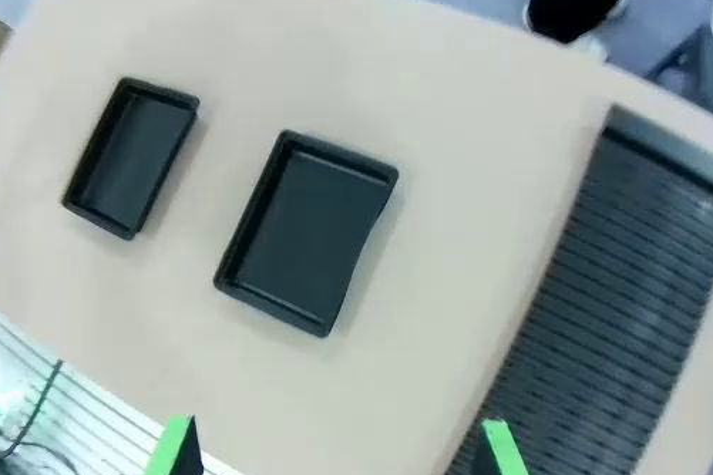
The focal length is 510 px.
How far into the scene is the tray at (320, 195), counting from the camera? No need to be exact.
22 inches

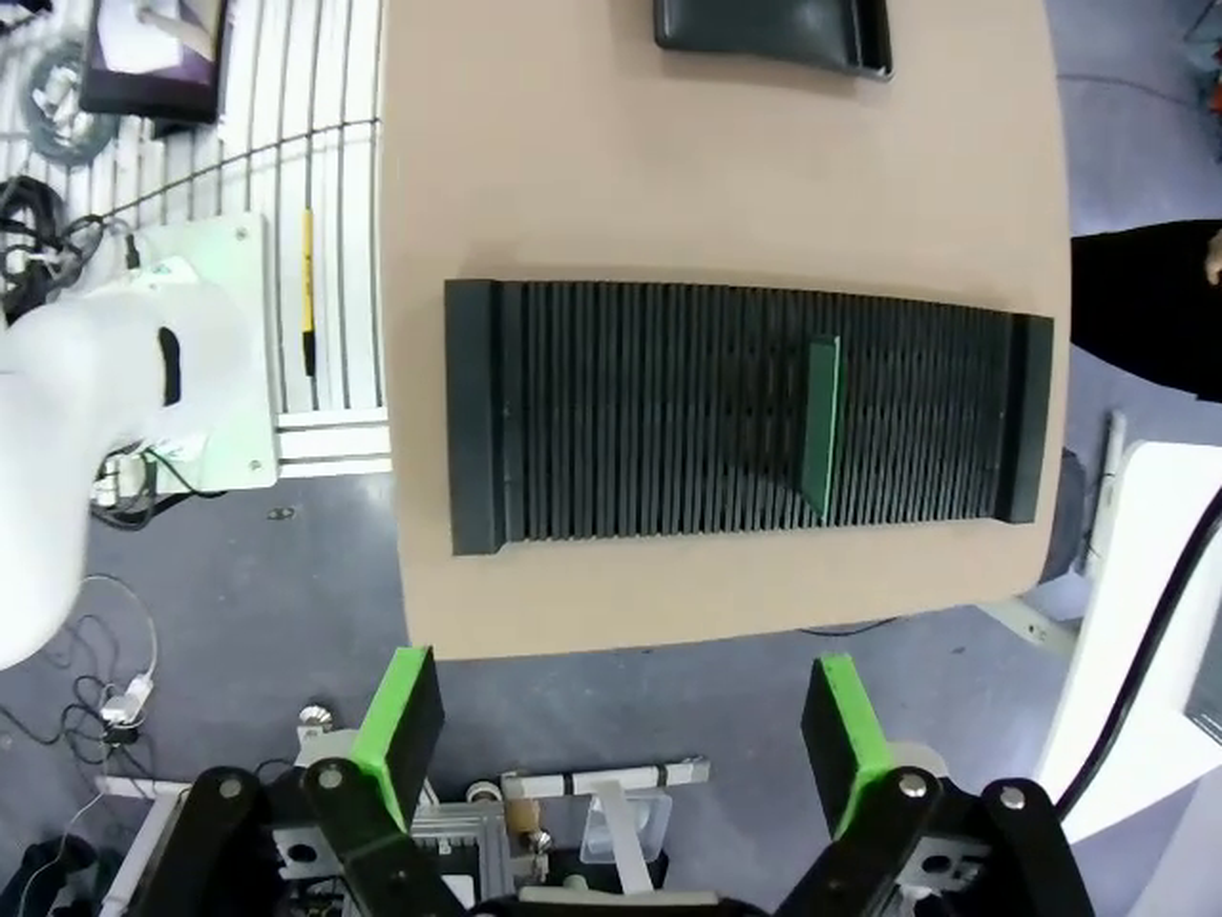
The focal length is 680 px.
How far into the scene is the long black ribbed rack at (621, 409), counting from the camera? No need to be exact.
18 inches

